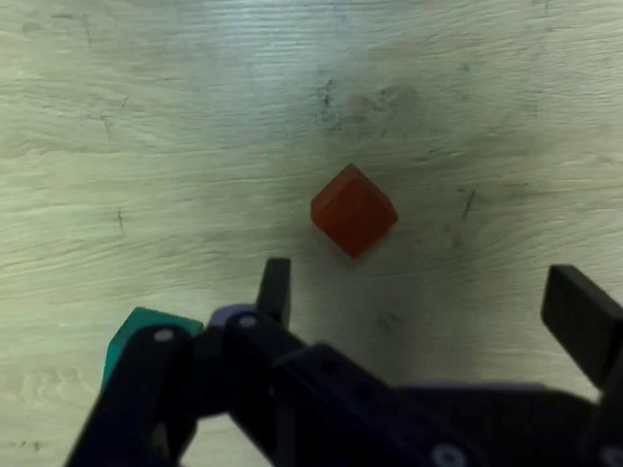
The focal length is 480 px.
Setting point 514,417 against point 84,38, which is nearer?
point 514,417

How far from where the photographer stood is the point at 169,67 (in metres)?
0.298

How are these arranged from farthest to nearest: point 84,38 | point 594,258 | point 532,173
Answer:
point 594,258 > point 532,173 > point 84,38

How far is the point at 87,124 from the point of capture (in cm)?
31.1

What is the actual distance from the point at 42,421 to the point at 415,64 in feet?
1.308

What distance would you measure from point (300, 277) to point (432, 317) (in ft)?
0.344

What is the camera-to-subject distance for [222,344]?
0.372 ft

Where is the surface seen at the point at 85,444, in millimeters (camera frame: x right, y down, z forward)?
(-37, 35, 79)

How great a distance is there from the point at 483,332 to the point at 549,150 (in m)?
0.143

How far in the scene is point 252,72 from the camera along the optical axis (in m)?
0.299

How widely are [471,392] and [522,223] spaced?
0.268 meters

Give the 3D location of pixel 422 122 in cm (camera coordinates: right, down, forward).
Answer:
(7.2, -7.2, 30.9)

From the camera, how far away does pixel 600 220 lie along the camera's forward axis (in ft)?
1.087

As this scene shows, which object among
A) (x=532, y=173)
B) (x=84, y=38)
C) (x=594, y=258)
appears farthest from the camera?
(x=594, y=258)

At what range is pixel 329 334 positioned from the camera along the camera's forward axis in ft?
1.196

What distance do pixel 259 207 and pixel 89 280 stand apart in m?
0.138

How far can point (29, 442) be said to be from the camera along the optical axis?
0.402 meters

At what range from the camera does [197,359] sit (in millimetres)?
111

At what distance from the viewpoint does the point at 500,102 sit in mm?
305

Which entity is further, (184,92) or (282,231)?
(282,231)

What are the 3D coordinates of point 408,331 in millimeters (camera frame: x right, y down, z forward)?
(74, 75, 363)

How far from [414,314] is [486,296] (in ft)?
0.180
